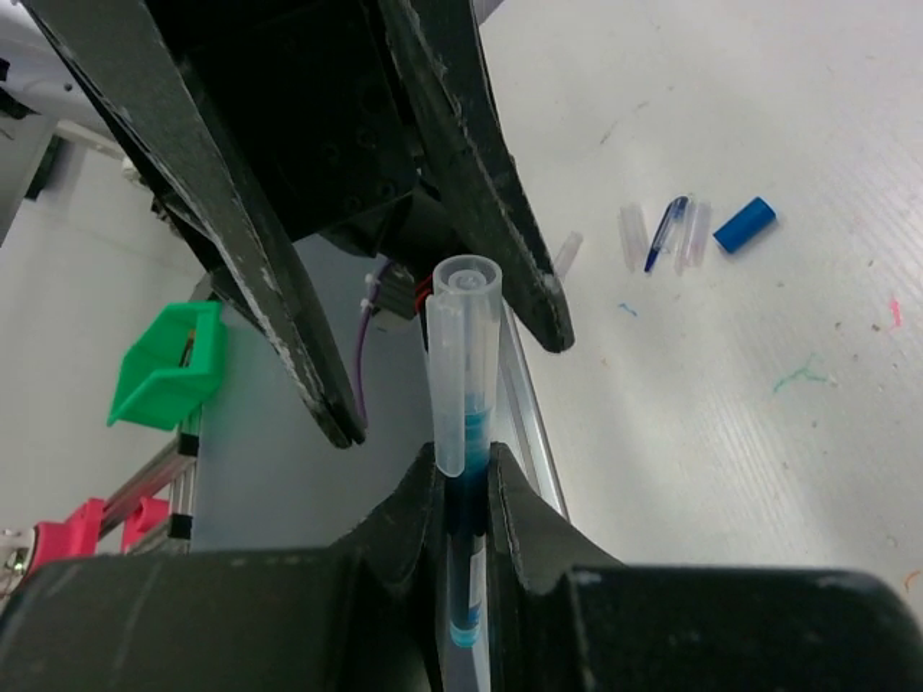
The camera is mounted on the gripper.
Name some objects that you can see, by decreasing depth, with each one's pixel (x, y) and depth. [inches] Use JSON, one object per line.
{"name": "green plastic bin", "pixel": [176, 364], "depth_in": 32.5}
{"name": "clear plastic pen cap", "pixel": [633, 235], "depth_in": 14.6}
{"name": "clear plastic pen cap", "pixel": [697, 216], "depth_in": 13.5}
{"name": "blue marker cap", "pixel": [753, 218], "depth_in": 12.1}
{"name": "clear plastic pen cap", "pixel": [465, 307], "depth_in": 3.4}

